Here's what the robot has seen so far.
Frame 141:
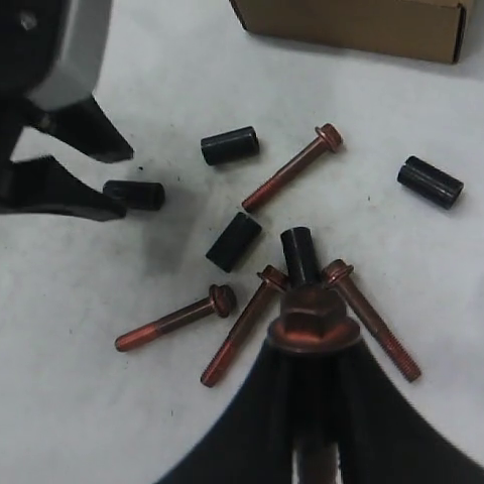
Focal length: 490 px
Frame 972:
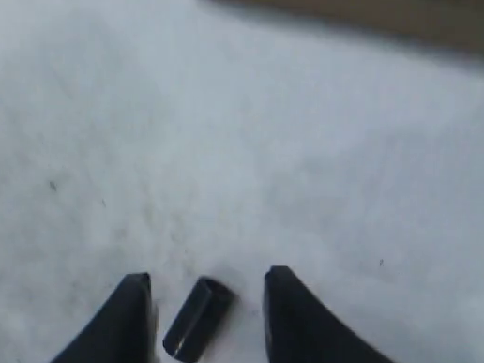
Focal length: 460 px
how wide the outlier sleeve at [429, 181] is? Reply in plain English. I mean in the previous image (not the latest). Close to 18 millimetres.
